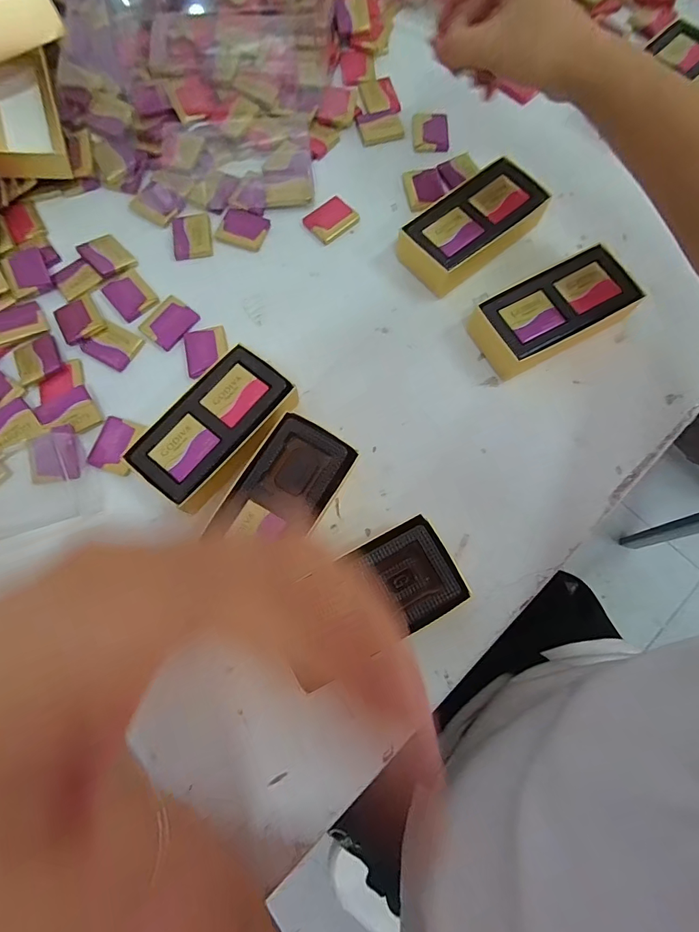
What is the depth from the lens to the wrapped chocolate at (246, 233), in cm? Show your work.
Opposite edges: (221, 219), (267, 235)
Actual size parallel to the image plane ≈ 4.1 cm
Size in pixels = sqrt((267 - 221)^2 + (235 - 219)^2) = 49 px
Focal length ≈ 420 px
Distance from the camera = focal length * actual size / size in pixels = 420 * 4.1 / 49 = 35.1 cm
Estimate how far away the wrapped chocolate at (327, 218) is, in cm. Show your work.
Opposite edges: (311, 234), (350, 206)
Actual size parallel to the image plane ≈ 4.2 cm
Size in pixels = sqrt((350 - 311)^2 + (234 - 206)^2) = 48 px
Distance from the camera = focal length * actual size / size in pixels = 420 * 4.2 / 48 = 36.8 cm
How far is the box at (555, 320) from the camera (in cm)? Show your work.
Opposite edges: (477, 349), (625, 270)
Actual size parallel to the image plane ≈ 12.9 cm
Size in pixels = sqrt((625 - 477)^2 + (349 - 270)^2) = 168 px
Distance from the camera = focal length * actual size / size in pixels = 420 * 12.9 / 168 = 32.2 cm
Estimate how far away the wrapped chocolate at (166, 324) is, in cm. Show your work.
Opposite edges: (186, 305), (151, 341)
Actual size parallel to the image plane ≈ 4.0 cm
Size in pixels = sqrt((186 - 151)^2 + (341 - 305)^2) = 50 px
Distance from the camera = focal length * actual size / size in pixels = 420 * 4.0 / 50 = 33.6 cm
